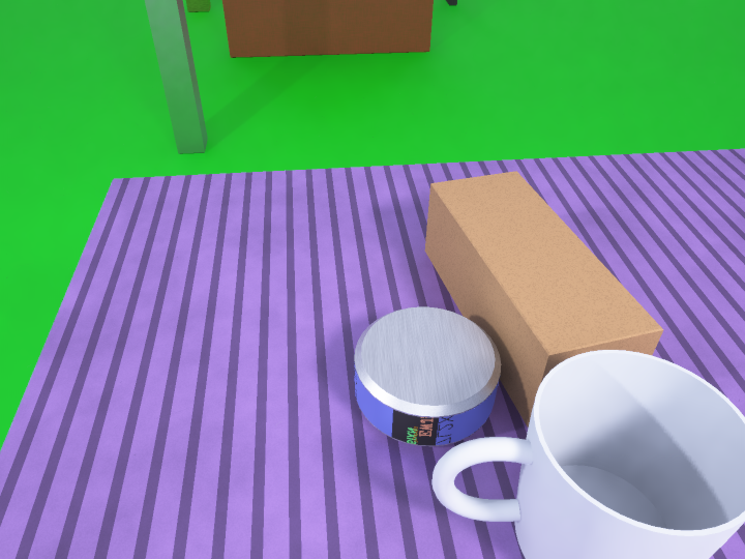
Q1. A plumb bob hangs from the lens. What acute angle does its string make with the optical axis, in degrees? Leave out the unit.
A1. 50

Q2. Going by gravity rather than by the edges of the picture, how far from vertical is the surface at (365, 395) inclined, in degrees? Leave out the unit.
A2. 1

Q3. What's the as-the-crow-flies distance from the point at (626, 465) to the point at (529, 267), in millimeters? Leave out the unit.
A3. 121

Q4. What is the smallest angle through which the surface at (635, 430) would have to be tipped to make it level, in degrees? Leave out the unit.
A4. 86

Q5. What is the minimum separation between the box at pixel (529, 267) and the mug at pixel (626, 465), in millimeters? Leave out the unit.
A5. 22

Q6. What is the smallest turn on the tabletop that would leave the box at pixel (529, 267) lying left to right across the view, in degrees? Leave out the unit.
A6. 74

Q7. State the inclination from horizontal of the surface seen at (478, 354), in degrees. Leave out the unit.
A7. 0

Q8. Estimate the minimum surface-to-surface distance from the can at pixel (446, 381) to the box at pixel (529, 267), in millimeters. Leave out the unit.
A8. 6

